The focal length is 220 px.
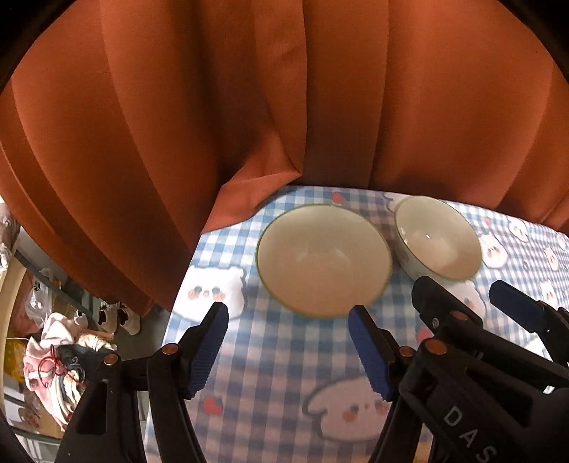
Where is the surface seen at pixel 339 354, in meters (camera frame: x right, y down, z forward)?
(0.054, 0.109, 0.205)

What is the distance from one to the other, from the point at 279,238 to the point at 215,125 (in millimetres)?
245

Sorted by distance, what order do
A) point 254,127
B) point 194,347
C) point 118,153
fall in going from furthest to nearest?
point 254,127 → point 118,153 → point 194,347

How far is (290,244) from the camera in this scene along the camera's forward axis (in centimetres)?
23.0

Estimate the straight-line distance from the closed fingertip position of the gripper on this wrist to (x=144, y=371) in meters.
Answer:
0.089

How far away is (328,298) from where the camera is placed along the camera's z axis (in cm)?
20.8

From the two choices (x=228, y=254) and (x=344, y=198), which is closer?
(x=228, y=254)

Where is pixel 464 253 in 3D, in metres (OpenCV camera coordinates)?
(0.224, 0.005, 0.210)

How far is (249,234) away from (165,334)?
0.175m

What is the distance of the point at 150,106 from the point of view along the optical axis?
192mm

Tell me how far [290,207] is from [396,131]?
0.652 feet

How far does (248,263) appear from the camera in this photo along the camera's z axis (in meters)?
0.275

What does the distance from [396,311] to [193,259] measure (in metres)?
0.267

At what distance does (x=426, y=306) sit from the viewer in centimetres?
9.0

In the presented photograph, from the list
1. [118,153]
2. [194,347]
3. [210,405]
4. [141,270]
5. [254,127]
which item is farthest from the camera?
[141,270]

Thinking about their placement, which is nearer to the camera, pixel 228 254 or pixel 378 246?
pixel 378 246

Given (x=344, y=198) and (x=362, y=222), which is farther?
(x=344, y=198)

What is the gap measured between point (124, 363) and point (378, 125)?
1.108ft

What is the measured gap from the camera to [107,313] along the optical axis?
34.07 inches

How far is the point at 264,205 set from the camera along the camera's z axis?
0.335 metres

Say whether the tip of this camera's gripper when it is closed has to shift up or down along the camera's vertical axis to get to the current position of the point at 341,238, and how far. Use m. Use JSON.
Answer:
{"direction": "up", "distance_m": 0.046}

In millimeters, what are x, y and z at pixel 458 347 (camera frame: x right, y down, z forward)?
(62, 36, 55)

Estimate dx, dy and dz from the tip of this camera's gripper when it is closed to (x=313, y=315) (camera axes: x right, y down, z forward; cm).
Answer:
(2.1, 1.6, 3.1)

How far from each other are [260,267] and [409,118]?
27.6 centimetres

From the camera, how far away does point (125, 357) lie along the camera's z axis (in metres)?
0.826

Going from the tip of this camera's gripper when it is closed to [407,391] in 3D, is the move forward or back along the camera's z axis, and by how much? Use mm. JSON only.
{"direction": "back", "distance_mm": 78}

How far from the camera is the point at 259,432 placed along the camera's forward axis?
0.157m
